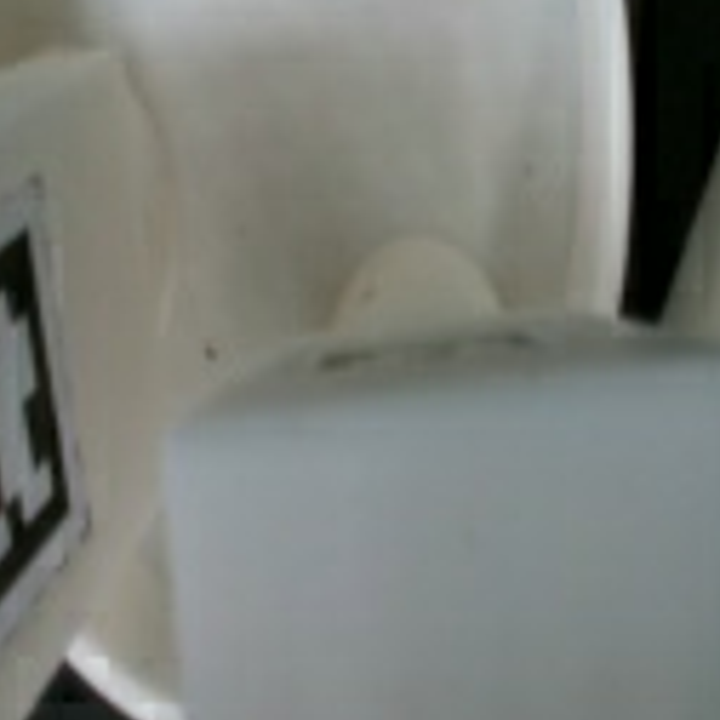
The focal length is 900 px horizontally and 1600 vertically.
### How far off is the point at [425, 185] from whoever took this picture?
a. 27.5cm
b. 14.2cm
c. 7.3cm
b

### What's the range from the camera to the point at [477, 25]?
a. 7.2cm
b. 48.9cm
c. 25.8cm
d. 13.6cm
d

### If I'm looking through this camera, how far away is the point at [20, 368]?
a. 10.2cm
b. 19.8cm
a

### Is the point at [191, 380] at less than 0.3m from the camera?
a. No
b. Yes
b

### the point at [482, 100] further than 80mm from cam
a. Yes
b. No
a

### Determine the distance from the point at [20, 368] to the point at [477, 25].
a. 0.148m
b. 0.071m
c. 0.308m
b

